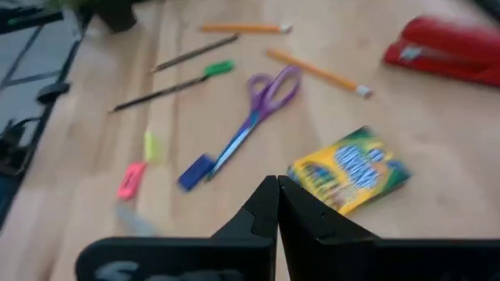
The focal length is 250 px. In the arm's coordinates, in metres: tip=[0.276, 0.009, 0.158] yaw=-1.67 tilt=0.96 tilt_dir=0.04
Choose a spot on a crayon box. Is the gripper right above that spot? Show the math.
Crayon box: at (351, 171)
Spot straight below the gripper: (297, 254)
Gap right in the image: about 0.063 m
Gap up in the image: about 0.074 m
Image right, in the arm's axes = (cos(yaw), sin(yaw)) = (cos(-1.67), sin(-1.67)) = (-0.099, -0.995)
Image up, in the arm's axes = (-sin(yaw), cos(yaw)) = (0.995, -0.099)
Move = gap right * image right + gap up * image up = 0.063 * (-0.099, -0.995) + 0.074 * (0.995, -0.099) = (0.067, -0.070) m
Goal = tip + move = (0.276, 0.009) + (0.067, -0.070) = (0.343, -0.061) m
Length of the move = sqrt(0.067^2 + (-0.070)^2) = 0.097 m
Lined up (within 0.02 m)? 0.097 >= 0.02, so no
